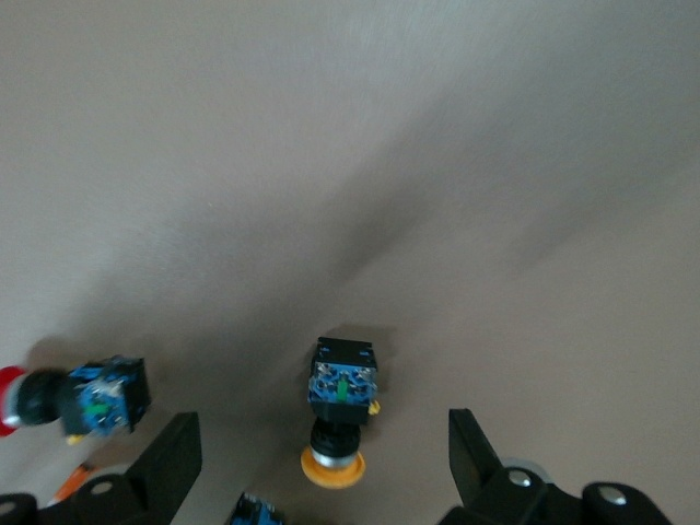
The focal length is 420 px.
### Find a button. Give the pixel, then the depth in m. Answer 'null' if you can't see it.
x=341, y=407, 0.23m

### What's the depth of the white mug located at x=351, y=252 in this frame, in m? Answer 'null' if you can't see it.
null

